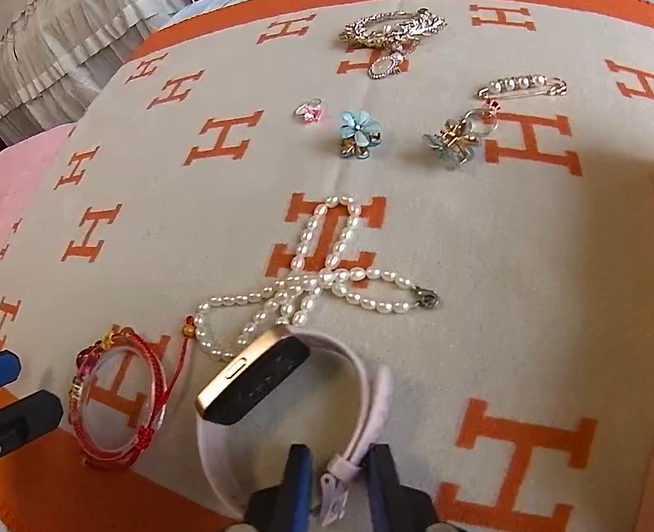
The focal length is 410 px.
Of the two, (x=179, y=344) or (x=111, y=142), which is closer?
(x=179, y=344)

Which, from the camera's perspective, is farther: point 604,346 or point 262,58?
point 262,58

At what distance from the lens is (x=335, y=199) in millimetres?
177

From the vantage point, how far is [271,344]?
0.419 feet

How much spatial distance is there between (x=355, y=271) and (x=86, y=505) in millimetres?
163

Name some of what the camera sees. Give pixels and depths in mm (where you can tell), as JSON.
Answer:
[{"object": "rose-gold watch", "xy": [251, 385], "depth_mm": 129}, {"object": "H-patterned blanket", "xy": [567, 265], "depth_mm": 133}, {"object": "pearl necklace", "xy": [317, 279]}, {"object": "pink ring", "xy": [310, 111]}, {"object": "pin", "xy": [522, 88], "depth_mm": 190}, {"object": "gold brooch", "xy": [395, 29], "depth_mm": 243}]

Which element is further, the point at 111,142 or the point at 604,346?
the point at 111,142

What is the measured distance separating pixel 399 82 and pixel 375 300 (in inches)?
5.58

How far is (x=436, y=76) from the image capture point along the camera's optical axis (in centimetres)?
21.2

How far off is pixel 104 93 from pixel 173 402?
0.402m

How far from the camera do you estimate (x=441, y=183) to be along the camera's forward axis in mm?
169

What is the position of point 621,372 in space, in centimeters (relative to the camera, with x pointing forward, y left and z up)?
(10.7, -10.1, -3.1)

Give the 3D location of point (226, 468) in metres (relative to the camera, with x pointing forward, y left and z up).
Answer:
(0.128, 0.037, -0.071)

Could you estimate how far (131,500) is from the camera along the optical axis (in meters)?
0.135

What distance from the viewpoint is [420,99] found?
203mm

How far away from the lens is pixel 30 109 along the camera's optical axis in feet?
4.445

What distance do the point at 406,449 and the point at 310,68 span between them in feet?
0.786

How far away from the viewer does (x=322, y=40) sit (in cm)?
27.3
